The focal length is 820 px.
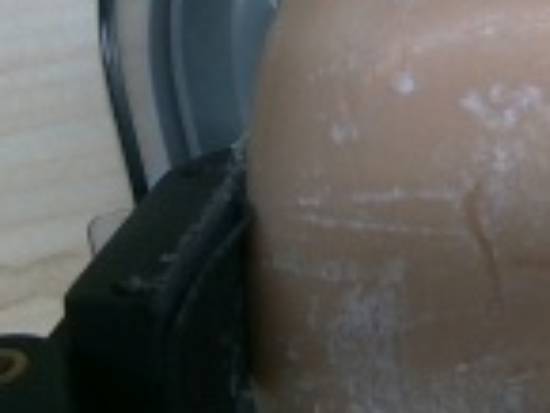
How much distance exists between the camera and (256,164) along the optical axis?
3.43 inches

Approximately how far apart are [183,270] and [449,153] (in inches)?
1.04

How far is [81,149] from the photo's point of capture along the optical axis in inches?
6.70

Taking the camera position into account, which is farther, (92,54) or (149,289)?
(92,54)

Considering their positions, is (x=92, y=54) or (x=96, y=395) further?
(x=92, y=54)

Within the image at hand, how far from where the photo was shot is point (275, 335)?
0.277 feet

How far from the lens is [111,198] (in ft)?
0.556

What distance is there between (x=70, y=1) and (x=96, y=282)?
11.0cm

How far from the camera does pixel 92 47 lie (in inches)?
6.68

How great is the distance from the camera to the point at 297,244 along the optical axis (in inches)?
3.21

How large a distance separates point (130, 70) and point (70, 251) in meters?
0.052

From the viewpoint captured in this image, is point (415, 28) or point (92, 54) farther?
point (92, 54)

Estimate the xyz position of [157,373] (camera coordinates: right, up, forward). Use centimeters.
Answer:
(-0.9, -1.4, 7.1)

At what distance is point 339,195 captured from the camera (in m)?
0.079

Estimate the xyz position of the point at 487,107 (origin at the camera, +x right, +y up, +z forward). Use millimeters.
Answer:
(20, 9, 75)

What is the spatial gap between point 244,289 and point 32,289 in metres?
0.095

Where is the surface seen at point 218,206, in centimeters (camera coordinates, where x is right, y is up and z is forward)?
(-0.5, 0.0, 8.5)

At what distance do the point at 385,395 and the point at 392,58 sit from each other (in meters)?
0.032

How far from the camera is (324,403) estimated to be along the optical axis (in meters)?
0.082

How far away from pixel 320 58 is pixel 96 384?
0.036m

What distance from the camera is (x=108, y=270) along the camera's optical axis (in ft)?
0.248
